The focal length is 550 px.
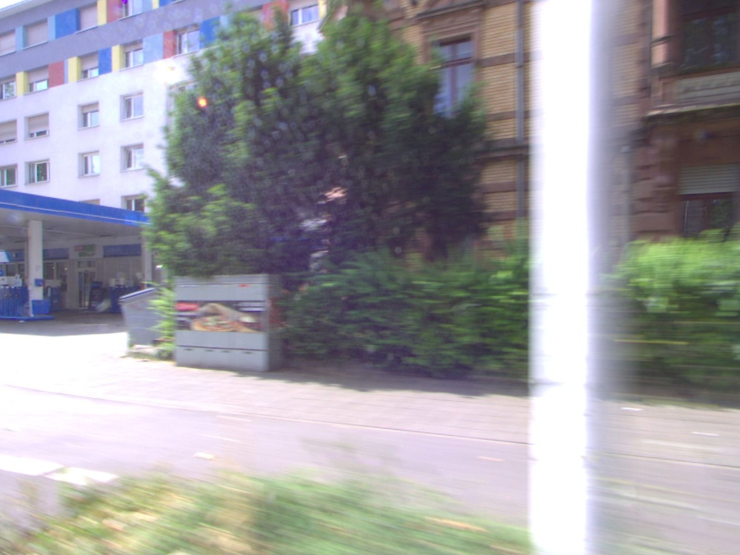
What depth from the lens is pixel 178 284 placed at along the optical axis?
31.8ft

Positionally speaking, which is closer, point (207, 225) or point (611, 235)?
point (611, 235)

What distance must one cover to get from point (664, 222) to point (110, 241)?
29428 millimetres

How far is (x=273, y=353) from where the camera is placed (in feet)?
29.7

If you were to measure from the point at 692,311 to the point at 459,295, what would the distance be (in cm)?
285

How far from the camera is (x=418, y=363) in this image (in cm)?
823

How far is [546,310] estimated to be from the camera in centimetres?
737

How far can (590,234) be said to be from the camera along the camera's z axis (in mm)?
2063

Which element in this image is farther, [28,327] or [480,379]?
[28,327]

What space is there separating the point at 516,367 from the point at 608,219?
592 cm

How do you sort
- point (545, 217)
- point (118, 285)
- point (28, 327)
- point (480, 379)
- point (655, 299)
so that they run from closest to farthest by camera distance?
1. point (655, 299)
2. point (480, 379)
3. point (545, 217)
4. point (28, 327)
5. point (118, 285)

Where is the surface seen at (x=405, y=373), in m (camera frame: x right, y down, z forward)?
(0.54, 1.43, 8.45)

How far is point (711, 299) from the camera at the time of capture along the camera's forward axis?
6.60 meters

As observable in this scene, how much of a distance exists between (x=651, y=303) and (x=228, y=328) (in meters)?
6.36

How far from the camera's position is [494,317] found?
768cm

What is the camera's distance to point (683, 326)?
22.3 ft

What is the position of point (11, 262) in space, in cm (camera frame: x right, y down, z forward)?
(-2414, -95, 3603)

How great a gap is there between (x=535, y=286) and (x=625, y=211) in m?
5.63

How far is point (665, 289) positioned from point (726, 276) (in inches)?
27.1

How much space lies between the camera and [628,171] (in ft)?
6.80

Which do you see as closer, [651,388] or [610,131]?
[610,131]

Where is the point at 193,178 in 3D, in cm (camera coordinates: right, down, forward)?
(-329, -176, 1009)

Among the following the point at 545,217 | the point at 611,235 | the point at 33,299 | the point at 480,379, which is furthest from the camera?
the point at 33,299
